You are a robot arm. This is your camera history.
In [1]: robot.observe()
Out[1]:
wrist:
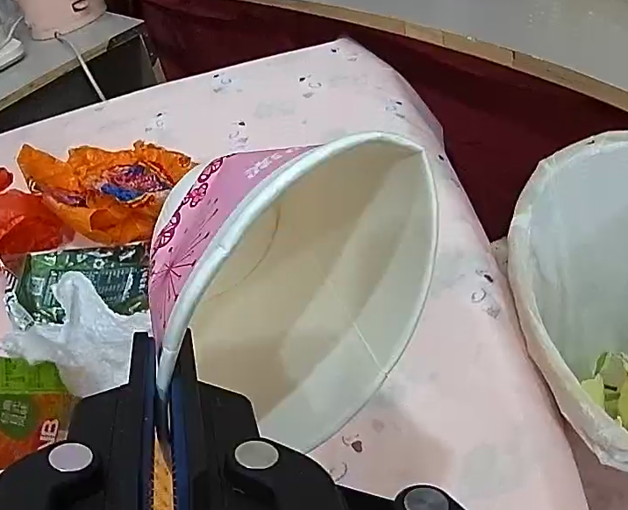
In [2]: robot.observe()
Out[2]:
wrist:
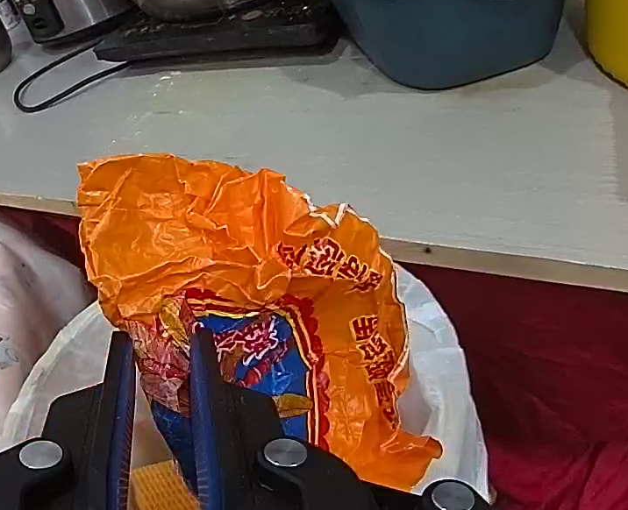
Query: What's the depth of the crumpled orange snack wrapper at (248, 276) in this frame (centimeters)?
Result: 13.1
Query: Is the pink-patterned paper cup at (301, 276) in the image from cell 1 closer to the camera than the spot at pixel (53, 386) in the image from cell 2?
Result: Yes
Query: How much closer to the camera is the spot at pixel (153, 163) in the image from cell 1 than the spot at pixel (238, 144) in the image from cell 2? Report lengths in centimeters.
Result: 5.9
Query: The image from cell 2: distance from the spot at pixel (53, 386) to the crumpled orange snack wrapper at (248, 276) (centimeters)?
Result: 23.5
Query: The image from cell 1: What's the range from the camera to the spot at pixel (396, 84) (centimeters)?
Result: 46.5
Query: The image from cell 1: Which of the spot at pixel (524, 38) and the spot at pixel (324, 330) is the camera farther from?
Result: spot at pixel (524, 38)
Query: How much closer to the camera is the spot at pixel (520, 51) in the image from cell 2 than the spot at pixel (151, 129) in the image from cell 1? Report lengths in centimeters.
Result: 7.6
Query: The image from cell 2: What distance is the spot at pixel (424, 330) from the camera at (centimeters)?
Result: 26.0
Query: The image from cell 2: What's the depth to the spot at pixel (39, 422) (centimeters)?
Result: 28.2
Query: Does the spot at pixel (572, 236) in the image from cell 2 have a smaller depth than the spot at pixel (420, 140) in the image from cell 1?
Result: Yes
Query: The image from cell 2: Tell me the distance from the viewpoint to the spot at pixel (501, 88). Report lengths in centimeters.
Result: 38.9
